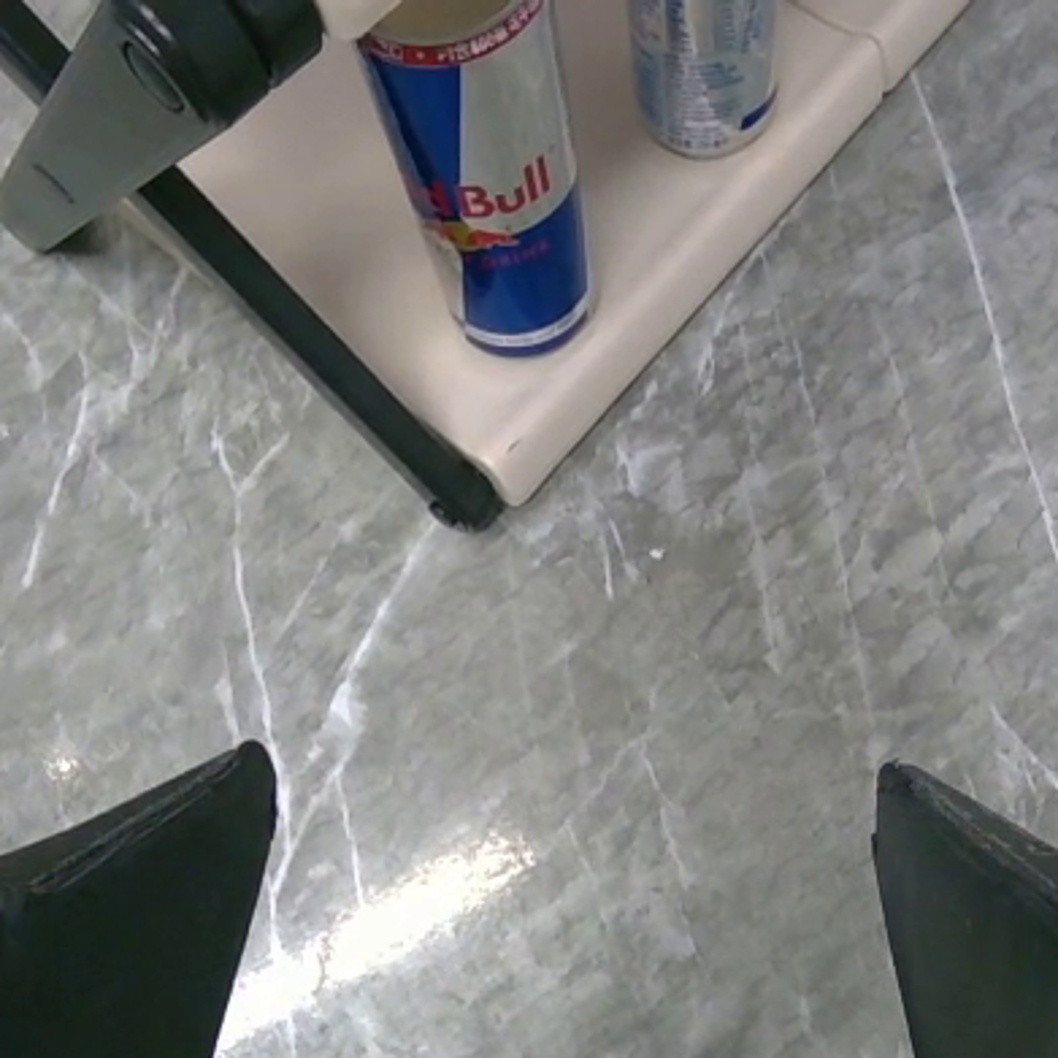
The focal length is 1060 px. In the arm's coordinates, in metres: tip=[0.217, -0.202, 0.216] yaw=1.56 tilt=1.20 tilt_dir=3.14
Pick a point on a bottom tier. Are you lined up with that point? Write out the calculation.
Bottom tier: at (307, 182)
Going straight down, the gripper lands at: (605, 910)
Error right in the picture ≈ -0.116 m
Error up in the picture ≈ 0.265 m
Picture right, in the arm's axes = (cos(yaw), sin(yaw)) = (cos(1.56), sin(1.56)) = (0.011, 1.000)
Picture up, in the arm's axes = (-sin(yaw), cos(yaw)) = (-1.000, 0.011)
Move = error right × picture right + error up × picture up = -0.116 × (0.011, 1.000) + 0.265 × (-1.000, 0.011) = (-0.266, -0.113) m
Target = tip + move = (0.217, -0.202) + (-0.266, -0.113) = (-0.049, -0.315) m
Length of the move = √((-0.266)² + (-0.113)²) = 0.289 m
Lined up (within 0.02 m)? 0.289 ≥ 0.02, so no
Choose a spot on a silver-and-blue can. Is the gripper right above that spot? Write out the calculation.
Silver-and-blue can: at (704, 52)
Going straight down, the gripper lands at: (605, 910)
Error right in the picture ≈ 0.031 m
Error up in the picture ≈ 0.272 m
Picture right, in the arm's axes = (cos(yaw), sin(yaw)) = (cos(1.56), sin(1.56)) = (0.011, 1.000)
Picture up, in the arm's axes = (-sin(yaw), cos(yaw)) = (-1.000, 0.011)
Move = error right × picture right + error up × picture up = 0.031 × (0.011, 1.000) + 0.272 × (-1.000, 0.011) = (-0.272, 0.034) m
Target = tip + move = (0.217, -0.202) + (-0.272, 0.034) = (-0.055, -0.168) m
Length of the move = √((-0.272)² + 0.034²) = 0.274 m
Lined up (within 0.02 m)? 0.274 ≥ 0.02, so no
